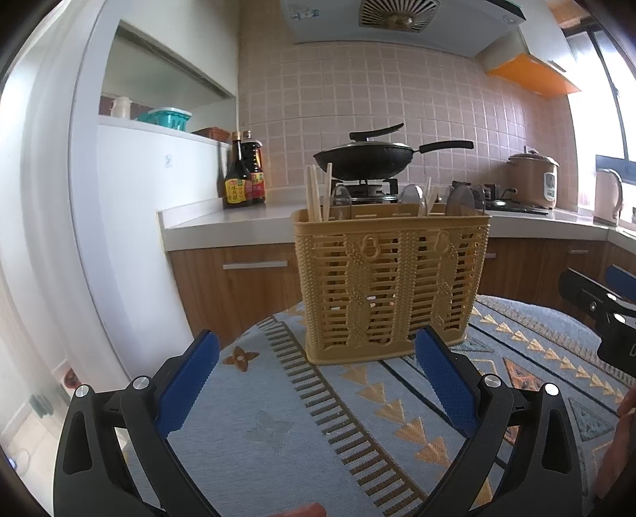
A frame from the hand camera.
<question>Check whether the distance from the camera to the patterned tablecloth at pixel x=278, y=418 exceeds 13 inches.</question>
<answer>No</answer>
<question>Check whether the distance from the camera to point x=464, y=298 exceeds 17 inches.</question>
<answer>No</answer>
<question>Check whether the distance from the camera to the tan plastic utensil basket at pixel x=392, y=284 exceeds 5.8 inches.</question>
<answer>Yes</answer>
<question>Check whether the distance from the camera to point x=404, y=372 exceeds 4 inches.</question>
<answer>Yes</answer>
